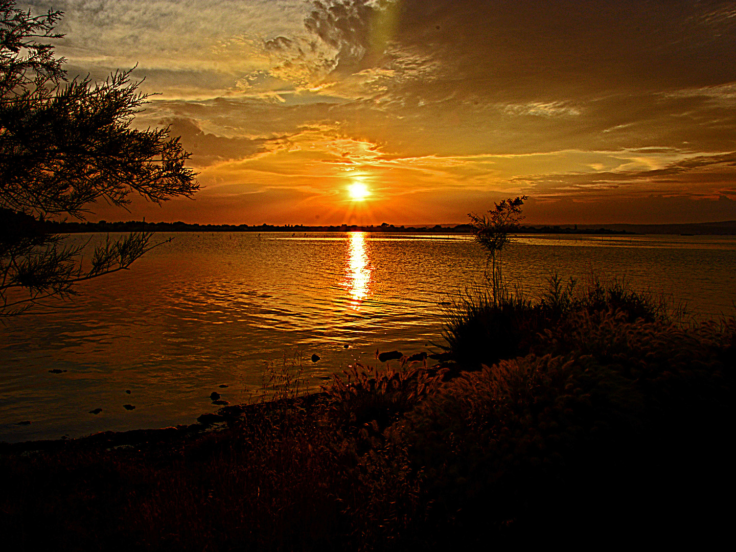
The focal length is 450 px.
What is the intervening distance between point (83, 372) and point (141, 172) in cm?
963

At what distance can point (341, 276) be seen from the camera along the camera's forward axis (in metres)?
35.9

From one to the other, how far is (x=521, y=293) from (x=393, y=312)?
5867mm

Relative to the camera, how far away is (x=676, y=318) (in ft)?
50.1

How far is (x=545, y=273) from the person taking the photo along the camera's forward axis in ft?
114

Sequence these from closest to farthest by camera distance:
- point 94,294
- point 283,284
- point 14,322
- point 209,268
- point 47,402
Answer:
point 47,402
point 14,322
point 94,294
point 283,284
point 209,268

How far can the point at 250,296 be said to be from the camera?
2576cm

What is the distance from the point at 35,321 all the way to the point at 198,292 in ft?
31.1

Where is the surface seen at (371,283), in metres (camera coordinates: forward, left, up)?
(31.43, -0.21, -0.55)

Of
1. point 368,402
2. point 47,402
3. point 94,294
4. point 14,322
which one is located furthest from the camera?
point 94,294

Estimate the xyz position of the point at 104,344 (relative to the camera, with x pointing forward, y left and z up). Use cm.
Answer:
(1522, 902, -235)

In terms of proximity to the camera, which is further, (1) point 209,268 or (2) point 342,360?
(1) point 209,268

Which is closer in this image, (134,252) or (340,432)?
(134,252)

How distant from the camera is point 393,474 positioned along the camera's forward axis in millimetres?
4927

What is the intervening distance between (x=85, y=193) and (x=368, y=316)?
617 inches

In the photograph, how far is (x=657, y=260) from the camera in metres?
51.8

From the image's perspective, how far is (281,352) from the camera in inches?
568

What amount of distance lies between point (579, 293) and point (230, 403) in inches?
601

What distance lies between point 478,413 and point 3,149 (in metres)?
5.99

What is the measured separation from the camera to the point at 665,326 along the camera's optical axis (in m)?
8.33

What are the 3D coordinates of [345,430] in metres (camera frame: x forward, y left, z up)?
(7.53, 0.38, -2.56)

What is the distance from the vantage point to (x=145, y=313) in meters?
20.8
